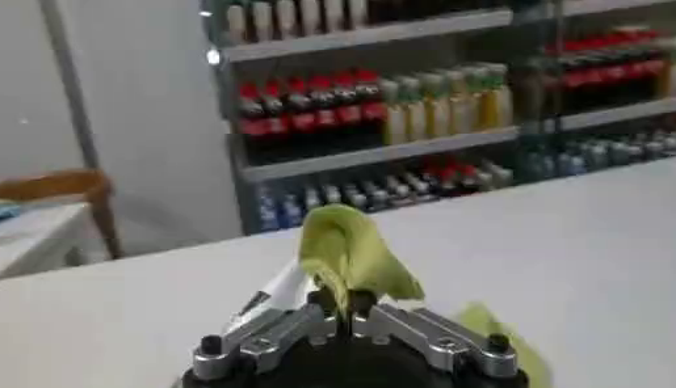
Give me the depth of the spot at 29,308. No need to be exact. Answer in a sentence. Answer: It's 0.5 m away.
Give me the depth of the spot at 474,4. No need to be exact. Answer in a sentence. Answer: It's 1.4 m away.
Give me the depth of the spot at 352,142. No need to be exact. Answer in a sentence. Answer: It's 1.4 m away.
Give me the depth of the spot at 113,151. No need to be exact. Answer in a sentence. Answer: It's 1.8 m away.
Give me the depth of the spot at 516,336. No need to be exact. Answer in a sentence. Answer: It's 0.3 m away.
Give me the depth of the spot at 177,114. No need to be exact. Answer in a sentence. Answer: It's 1.8 m away.
